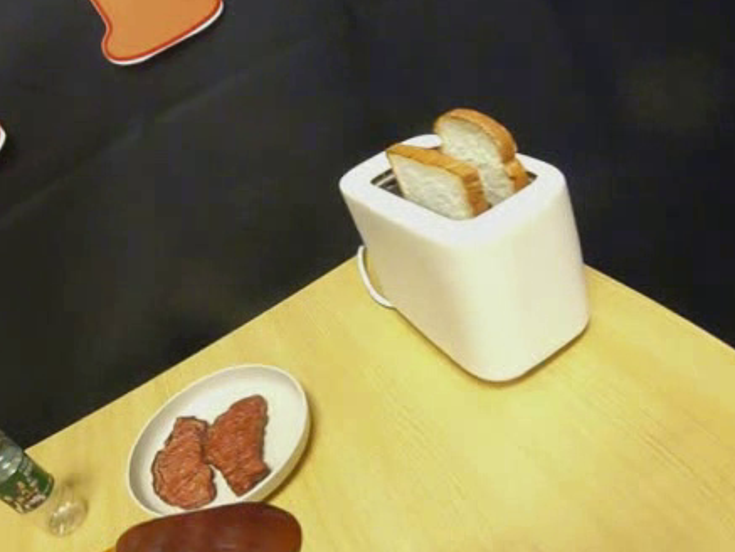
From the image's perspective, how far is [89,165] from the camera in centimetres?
58.3

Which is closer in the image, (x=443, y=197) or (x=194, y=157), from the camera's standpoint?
(x=443, y=197)

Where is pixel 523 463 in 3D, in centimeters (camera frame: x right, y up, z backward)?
(12.9, -15.0, -37.9)

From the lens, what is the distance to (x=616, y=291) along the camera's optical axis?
493 millimetres

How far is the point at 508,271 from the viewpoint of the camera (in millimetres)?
381

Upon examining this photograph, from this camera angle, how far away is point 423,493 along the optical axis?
1.275 ft

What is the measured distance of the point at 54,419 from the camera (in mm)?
687

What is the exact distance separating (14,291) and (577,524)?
27.17 inches

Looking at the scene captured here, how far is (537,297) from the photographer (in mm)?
404

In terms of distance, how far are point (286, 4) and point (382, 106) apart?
0.646 ft

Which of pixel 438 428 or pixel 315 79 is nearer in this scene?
pixel 438 428

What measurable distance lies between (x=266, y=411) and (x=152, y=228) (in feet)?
1.02

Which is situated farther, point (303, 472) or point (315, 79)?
point (315, 79)

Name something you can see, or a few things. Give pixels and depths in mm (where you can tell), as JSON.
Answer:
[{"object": "plate", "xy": [281, 406], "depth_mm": 522}, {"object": "wooden table", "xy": [645, 519]}, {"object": "toaster", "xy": [471, 263], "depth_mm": 374}]

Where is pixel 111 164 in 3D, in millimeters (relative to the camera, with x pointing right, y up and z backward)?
(-301, 161, -595)

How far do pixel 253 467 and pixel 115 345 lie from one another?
0.35 m

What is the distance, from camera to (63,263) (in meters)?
0.61

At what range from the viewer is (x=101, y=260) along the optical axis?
633mm
